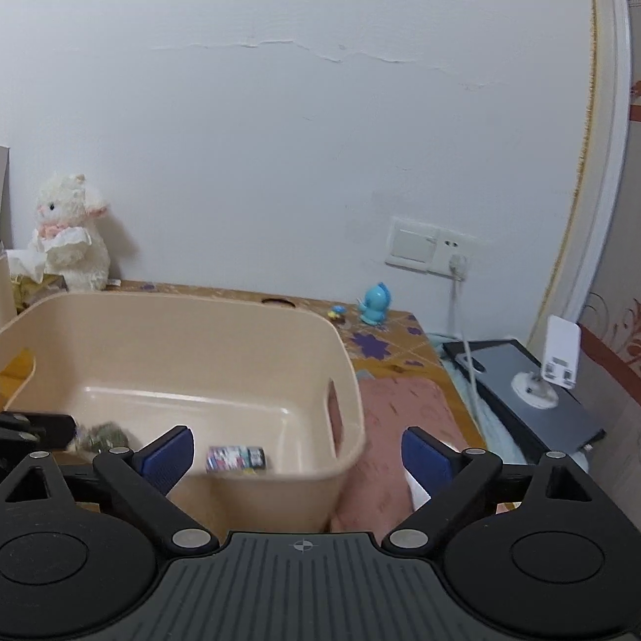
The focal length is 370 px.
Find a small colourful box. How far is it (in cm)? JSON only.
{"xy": [236, 460], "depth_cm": 29.6}
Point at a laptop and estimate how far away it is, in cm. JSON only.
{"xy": [514, 411], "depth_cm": 52.4}
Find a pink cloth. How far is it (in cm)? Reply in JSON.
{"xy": [402, 403], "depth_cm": 33.2}
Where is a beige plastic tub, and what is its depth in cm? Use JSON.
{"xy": [187, 316], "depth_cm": 34.7}
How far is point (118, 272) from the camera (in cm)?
65.0
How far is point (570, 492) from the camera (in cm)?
6.9
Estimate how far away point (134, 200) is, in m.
0.58
